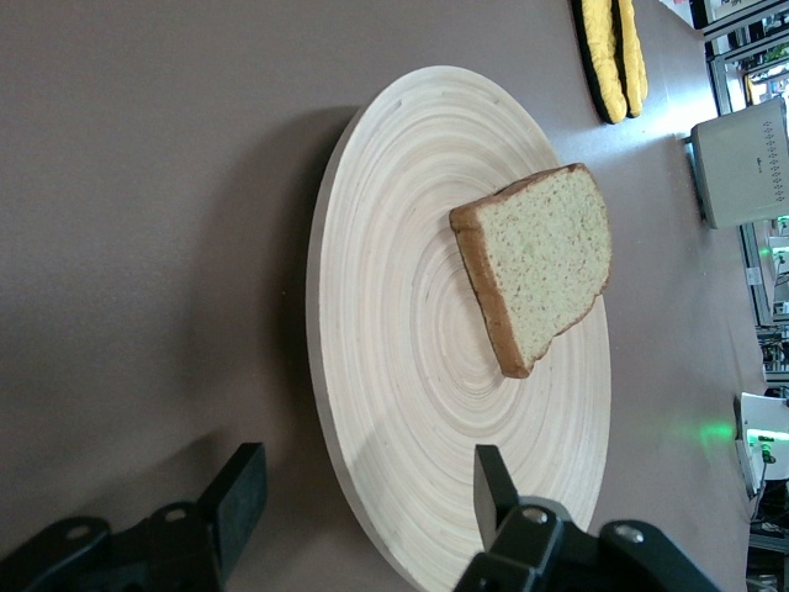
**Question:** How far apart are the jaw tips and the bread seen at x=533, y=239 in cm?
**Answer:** 21 cm.

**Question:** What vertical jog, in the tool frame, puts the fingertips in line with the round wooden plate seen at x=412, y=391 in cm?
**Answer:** 1 cm up.

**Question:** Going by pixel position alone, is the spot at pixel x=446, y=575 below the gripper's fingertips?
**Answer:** Yep.

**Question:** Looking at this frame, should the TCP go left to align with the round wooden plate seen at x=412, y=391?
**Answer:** Nope.

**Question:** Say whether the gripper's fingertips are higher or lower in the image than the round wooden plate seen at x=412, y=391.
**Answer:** Lower.

